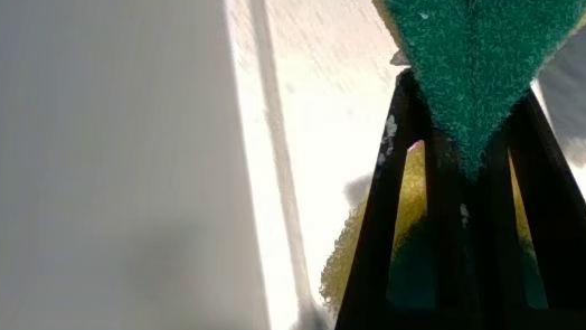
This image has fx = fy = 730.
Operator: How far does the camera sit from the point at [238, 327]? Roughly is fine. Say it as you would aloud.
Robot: Three hundred twenty-three millimetres.
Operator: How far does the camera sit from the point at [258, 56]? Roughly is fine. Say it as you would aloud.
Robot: Four hundred eighteen millimetres.
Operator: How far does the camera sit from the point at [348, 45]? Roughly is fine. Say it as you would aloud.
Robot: Four hundred thirty-three millimetres.
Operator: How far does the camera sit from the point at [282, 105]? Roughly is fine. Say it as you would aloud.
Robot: Four hundred thirty-three millimetres.
